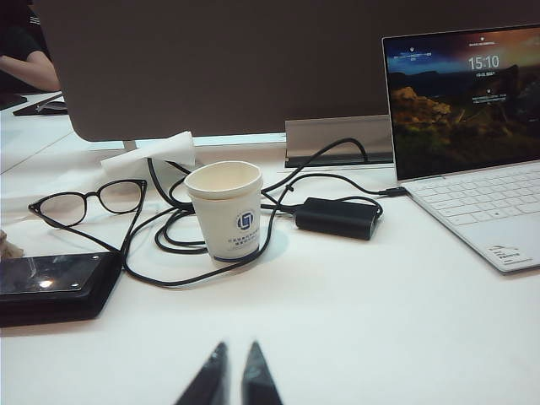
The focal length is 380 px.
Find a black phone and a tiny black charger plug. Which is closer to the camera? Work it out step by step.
Black phone: pixel (62, 287), depth: about 34.6 cm
Tiny black charger plug: pixel (351, 219), depth: about 43.1 cm
Comparison: 34.6 < 43.1
Answer: black phone
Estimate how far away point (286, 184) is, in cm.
57.6
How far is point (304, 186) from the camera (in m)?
0.57
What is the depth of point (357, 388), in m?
0.27
